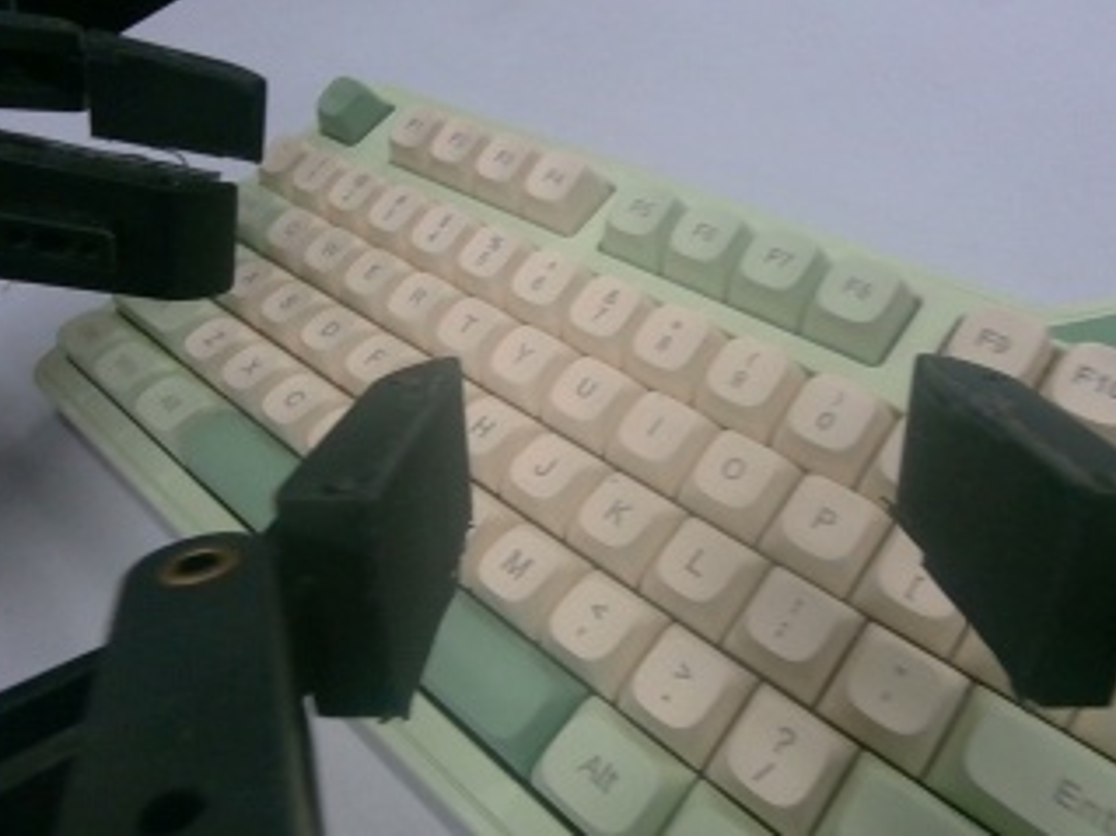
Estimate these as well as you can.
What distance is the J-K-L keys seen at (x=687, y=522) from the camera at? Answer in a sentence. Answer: From the viewpoint of this photo, the J-K-L keys seen at (x=687, y=522) is 14.2 cm away.
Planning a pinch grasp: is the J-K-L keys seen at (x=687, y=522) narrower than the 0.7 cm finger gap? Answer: no
